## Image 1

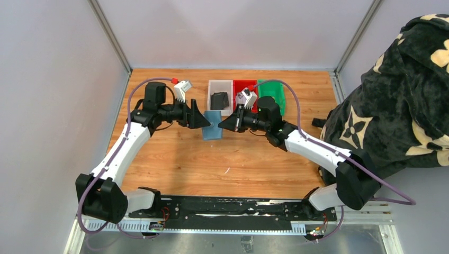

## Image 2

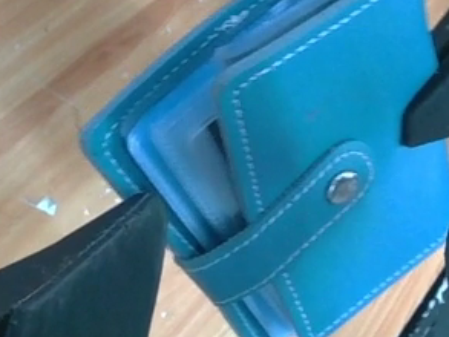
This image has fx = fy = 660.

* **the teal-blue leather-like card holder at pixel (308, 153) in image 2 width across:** 8.2 cm
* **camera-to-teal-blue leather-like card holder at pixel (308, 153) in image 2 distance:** 15.6 cm
